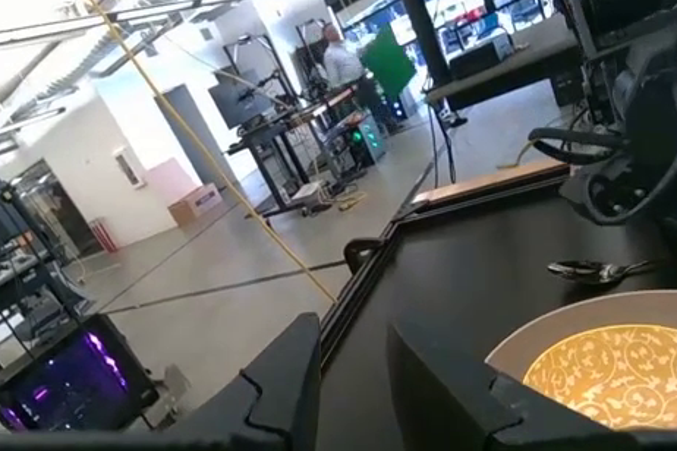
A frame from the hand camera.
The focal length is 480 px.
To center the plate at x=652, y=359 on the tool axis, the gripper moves 21 cm to the right and 12 cm down.
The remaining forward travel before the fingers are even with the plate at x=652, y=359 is 17 cm.
